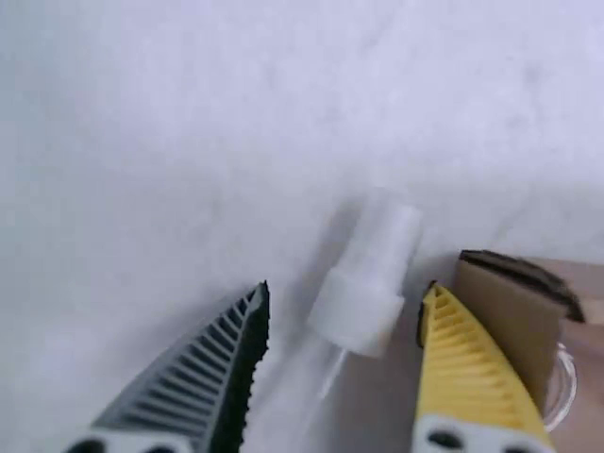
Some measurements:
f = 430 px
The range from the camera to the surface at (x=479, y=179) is 123 millimetres.
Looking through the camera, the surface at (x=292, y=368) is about 127 millimetres away.
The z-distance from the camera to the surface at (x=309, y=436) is 129 millimetres.
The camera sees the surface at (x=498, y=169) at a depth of 123 millimetres.
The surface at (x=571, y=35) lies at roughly 119 millimetres from the camera.
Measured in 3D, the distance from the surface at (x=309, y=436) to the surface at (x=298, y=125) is 92 millimetres.
